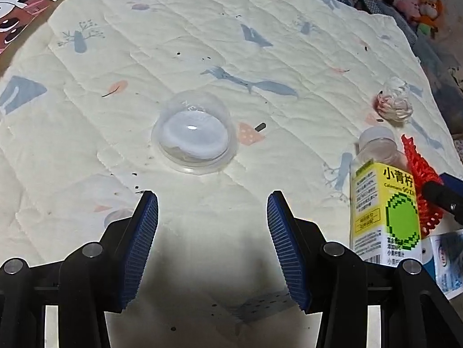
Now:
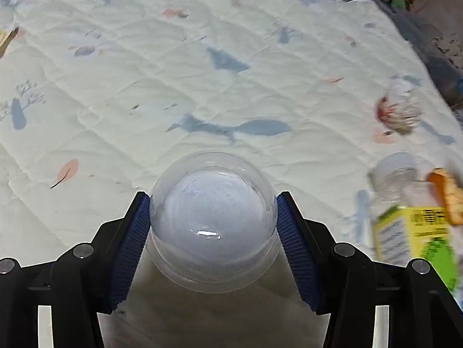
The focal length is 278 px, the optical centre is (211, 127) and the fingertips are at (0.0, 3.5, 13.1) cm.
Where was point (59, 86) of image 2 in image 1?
[116, 28]
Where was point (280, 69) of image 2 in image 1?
[297, 52]
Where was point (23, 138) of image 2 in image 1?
[81, 59]
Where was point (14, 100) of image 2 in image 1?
[76, 32]
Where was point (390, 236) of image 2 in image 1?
[363, 185]
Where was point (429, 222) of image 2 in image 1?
[399, 181]
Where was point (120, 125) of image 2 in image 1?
[164, 64]
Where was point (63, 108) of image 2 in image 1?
[118, 44]
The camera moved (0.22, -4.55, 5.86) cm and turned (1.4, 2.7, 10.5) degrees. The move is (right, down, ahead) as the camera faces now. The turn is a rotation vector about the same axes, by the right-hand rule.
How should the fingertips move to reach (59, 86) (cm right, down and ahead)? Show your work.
Match in image 1: (116, 28)
Lens distortion: too large to triangulate
Estimated depth ≈ 23.0 cm
Right of the camera ≈ -14.1 cm
Down from the camera ≈ -3.9 cm
Offset = (right, down, depth) - fingertips = (-14.1, -3.9, 23.0) - (0.0, 3.5, 13.1) = (-14.1, -7.4, 9.9) cm
Between the fingers? no
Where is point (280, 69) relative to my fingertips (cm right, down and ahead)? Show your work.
Match in image 1: (297, 52)
Lens distortion: too large to triangulate
Estimated depth ≈ 29.7 cm
Right of the camera ≈ 7.8 cm
Down from the camera ≈ -6.5 cm
Offset = (right, down, depth) - fingertips = (7.8, -6.5, 29.7) - (0.0, 3.5, 13.1) = (7.8, -10.0, 16.6) cm
Between the fingers? no
